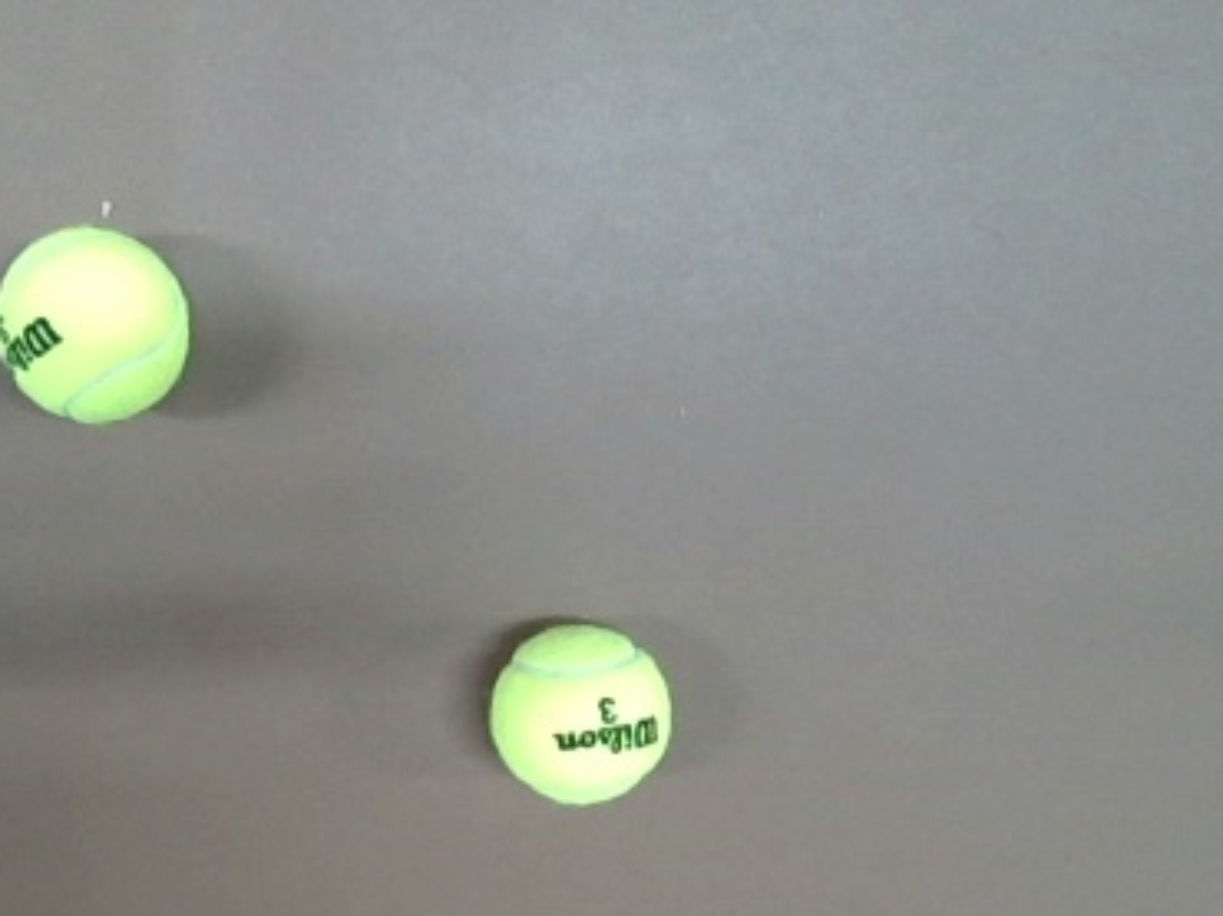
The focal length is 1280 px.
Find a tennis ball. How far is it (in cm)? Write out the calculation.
Pixel: (87, 319)
Endpoints: (62, 415), (121, 236)
Apparent size = √((121 − 62)² + (415 − 236)²) = 188 px
Real size ≈ 6.4 cm
Depth = focal length × real size / apparent size = 1280 × 6.4 / 188 = 43.6 cm
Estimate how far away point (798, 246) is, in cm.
48.0
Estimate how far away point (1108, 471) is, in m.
0.503
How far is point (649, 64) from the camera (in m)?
0.464
